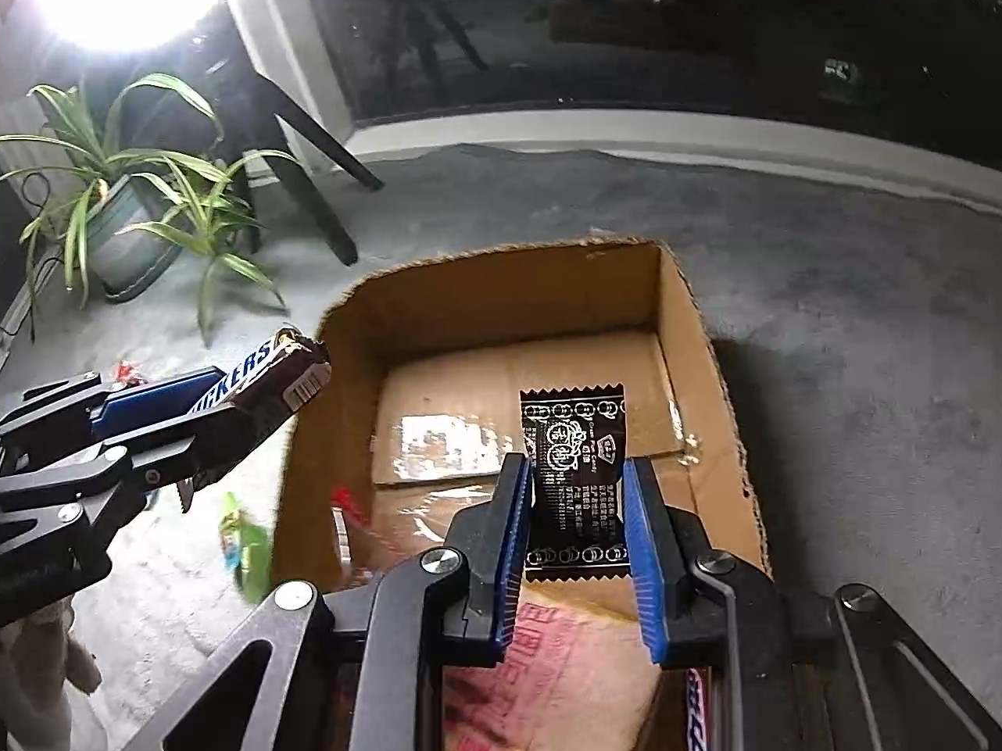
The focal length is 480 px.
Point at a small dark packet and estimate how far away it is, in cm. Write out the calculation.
Pixel: (574, 430)
Edge pixels: (572, 389), (577, 578)
Apparent span = √((577 - 572)² + (578 - 389)²) = 189 px
True span ≈ 5.0 cm
Depth = focal length · true span / apparent span = 480 · 5.0 / 189 = 12.7 cm
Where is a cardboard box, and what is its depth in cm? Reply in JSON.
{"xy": [435, 345], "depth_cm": 25.9}
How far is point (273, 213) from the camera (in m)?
0.390
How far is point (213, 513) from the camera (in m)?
0.220
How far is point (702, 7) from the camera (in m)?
0.287
